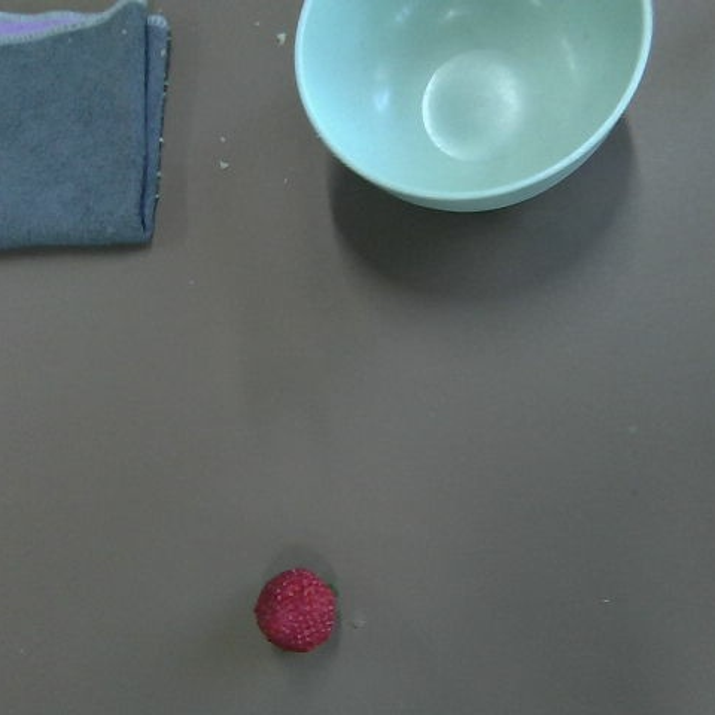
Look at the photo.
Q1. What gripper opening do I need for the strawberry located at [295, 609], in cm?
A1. 3.2 centimeters

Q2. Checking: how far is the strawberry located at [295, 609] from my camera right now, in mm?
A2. 262 millimeters

